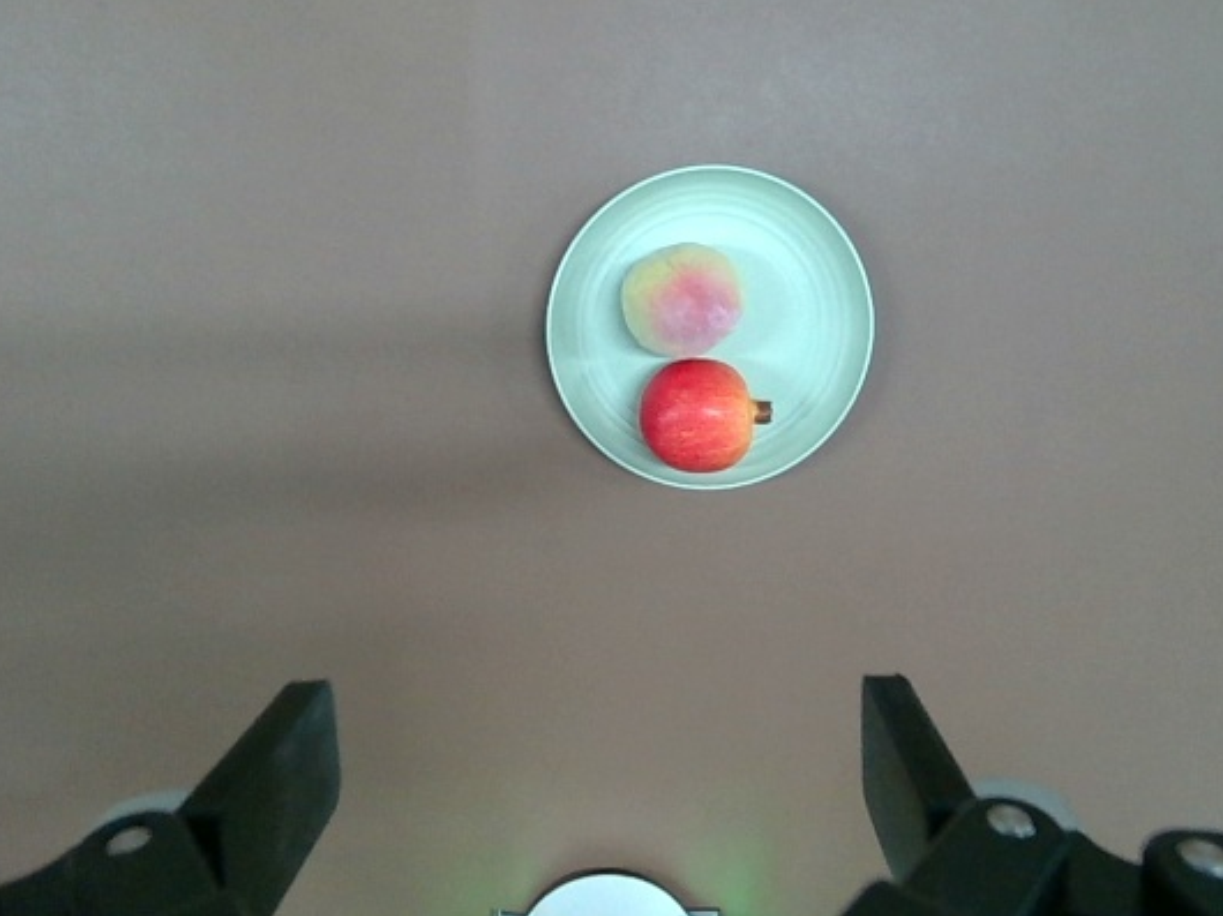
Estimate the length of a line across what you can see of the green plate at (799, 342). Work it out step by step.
Physical size: about 22.4 cm
Edge pixels: (548, 327), (873, 327)
Apparent size = 873 - 548 = 325 px
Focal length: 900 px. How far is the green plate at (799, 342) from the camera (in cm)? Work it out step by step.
Depth = focal length * physical size / apparent size = 900 * 22.4 / 325 = 62.0 cm
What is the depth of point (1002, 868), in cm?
9.6
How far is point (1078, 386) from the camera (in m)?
0.649
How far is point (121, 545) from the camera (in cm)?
65.0
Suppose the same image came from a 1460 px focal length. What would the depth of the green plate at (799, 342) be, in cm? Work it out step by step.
Depth = focal length * physical size / apparent size = 1460 * 22.4 / 325 = 100.6 cm
